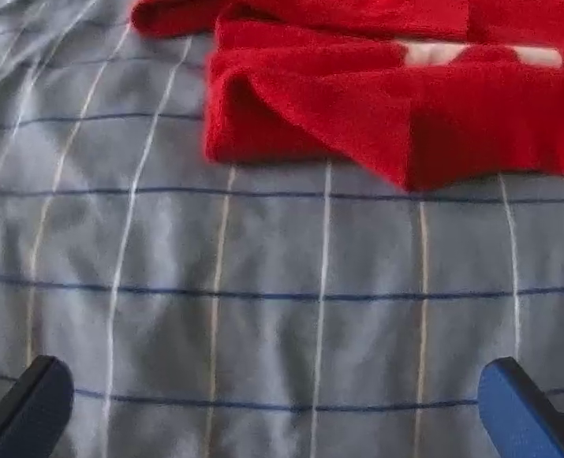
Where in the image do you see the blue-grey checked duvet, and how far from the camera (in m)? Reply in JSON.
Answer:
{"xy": [119, 214], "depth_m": 0.233}

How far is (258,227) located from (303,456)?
0.354ft

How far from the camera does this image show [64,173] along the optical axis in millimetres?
243

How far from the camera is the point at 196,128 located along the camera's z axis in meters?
0.259

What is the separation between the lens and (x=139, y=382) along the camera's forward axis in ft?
0.671

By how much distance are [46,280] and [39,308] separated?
1.4 centimetres

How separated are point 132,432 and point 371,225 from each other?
0.148 m

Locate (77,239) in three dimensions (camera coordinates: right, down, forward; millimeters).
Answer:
(-101, 5, 227)

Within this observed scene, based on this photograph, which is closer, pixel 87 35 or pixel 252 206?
pixel 252 206

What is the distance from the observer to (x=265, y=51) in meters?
0.274

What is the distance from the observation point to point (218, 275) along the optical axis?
0.221m

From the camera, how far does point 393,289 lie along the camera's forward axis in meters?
0.219

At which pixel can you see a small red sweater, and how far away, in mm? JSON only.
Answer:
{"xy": [435, 55], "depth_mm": 270}

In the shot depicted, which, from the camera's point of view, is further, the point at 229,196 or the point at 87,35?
the point at 87,35

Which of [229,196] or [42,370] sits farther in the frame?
[229,196]

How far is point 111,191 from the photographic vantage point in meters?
0.238

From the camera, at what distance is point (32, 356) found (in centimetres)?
20.6

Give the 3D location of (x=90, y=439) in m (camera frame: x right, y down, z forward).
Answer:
(-0.088, 0.097, 0.197)
